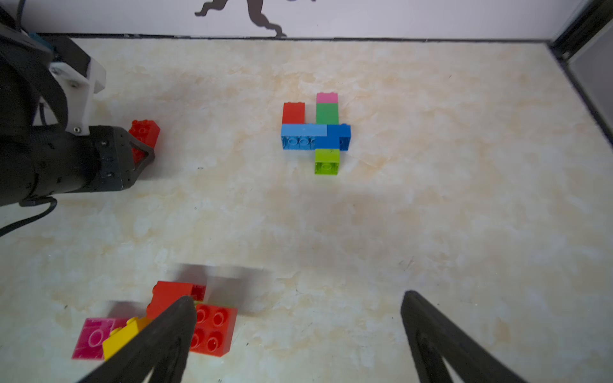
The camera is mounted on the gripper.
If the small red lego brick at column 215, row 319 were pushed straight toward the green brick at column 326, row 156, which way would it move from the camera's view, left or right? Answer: right
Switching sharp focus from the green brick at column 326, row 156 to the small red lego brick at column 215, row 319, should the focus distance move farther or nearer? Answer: nearer
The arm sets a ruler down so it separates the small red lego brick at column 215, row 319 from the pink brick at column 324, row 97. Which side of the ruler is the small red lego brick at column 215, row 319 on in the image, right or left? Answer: left
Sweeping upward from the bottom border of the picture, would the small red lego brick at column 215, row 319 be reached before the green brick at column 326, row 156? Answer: yes
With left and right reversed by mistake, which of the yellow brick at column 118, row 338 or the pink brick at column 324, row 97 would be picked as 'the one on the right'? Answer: the yellow brick
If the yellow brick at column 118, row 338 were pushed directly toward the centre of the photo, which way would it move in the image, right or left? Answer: right
